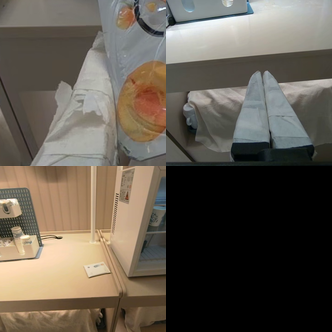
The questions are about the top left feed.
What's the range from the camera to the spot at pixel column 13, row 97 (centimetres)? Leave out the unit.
47.5

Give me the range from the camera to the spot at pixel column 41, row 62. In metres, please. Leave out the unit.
0.414

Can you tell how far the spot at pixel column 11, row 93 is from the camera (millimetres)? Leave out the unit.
469

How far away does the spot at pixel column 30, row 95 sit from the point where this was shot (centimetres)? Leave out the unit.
49.6

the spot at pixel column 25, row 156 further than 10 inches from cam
Yes

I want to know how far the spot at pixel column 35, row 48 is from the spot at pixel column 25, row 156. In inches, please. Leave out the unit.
8.9

